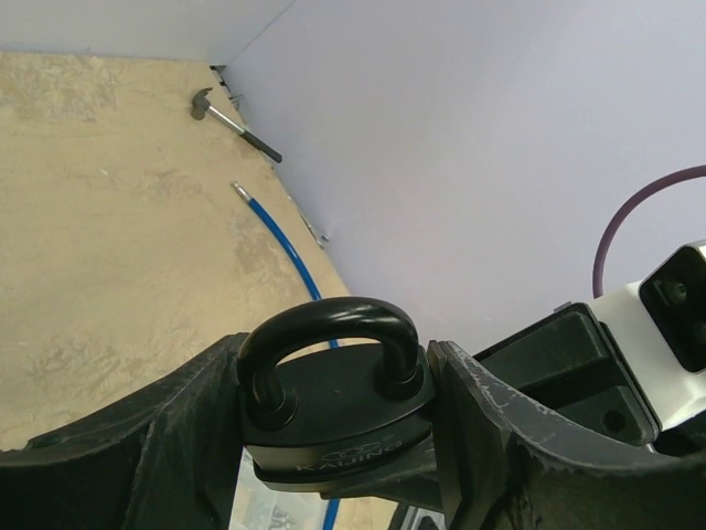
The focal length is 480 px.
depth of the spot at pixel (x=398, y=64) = 0.697 m
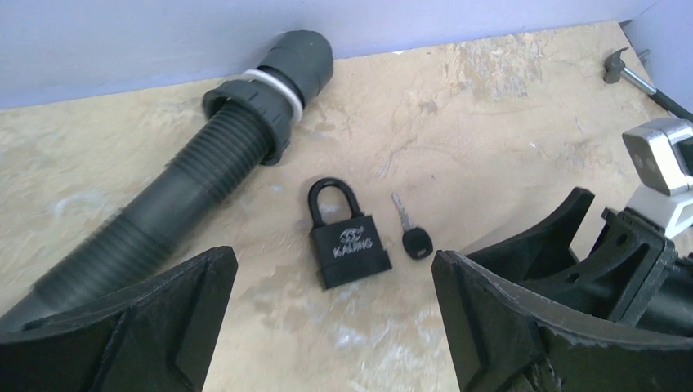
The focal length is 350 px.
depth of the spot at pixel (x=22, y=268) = 0.225 m
